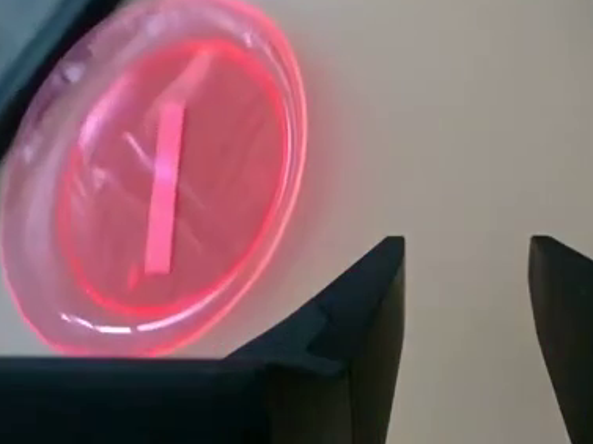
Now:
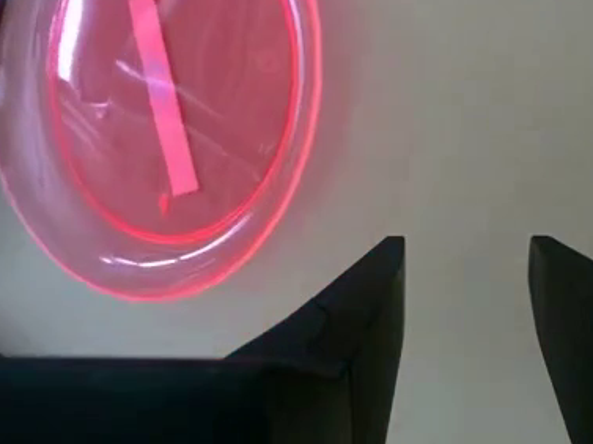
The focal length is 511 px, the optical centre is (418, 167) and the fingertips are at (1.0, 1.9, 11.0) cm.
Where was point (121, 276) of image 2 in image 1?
[76, 335]
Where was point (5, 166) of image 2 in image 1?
[8, 214]
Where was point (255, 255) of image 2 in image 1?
[208, 333]
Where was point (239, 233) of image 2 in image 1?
[197, 313]
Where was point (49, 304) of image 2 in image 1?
out of view
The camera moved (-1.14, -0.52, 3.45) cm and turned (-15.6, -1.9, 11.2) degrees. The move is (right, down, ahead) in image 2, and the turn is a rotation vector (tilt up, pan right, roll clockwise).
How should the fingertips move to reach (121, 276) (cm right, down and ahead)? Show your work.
Same point in image 1: (76, 335)
Lens distortion: small
Without the rotation = (76, 335) rotated by (15.6, 1.9, -11.2) degrees = (143, 245)
Shift in y = 245 - 276 = -31 px
Pixels from centre = 245 - 167 = 78 px
Depth = (focal length · move down - pixels from centre · move ahead) / shift = (511 · (-0.52) - 78 · 3.45) / (-31) = (-265.72 - 269.1) / (-31) = -534.82 / (-31) = 17.3 cm
Right of the camera = (x - centre x) · depth / focal length = (121 - 418) · 17.3 / 511 = -10.1 cm
Down from the camera = (y - centre y) · depth / focal length = (276 - 167) · 17.3 / 511 = 3.7 cm
From the fingertips = (right, down, depth) - fingertips = (-10.1, 3.7, 17.3) - (1.0, 1.9, 11.0) = (-11.1, 1.8, 6.3) cm
Between the fingers? no
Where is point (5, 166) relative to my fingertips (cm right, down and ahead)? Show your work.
Same point in image 1: (8, 214)
Lens distortion: small
Without the rotation = (8, 214) rotated by (15.6, 1.9, -11.2) degrees = (41, 151)
Shift in x = 41 - 5 = 36 px
Pixels from centre = 41 - 418 = -377 px
Depth = (focal length · move right - pixels from centre · move ahead) / shift = (511 · (-1.14) - (-377) · 3.45) / 36 = (-582.54 - (-1300.65)) / 36 = 718.11 / 36 = 19.9 cm
Right of the camera ≈ -16.3 cm
Down from the camera ≈ -0.1 cm
From the fingertips = (right, down, depth) - fingertips = (-16.3, -0.1, 19.9) - (1.0, 1.9, 11.0) = (-17.3, -2.0, 8.9) cm
Between the fingers? no
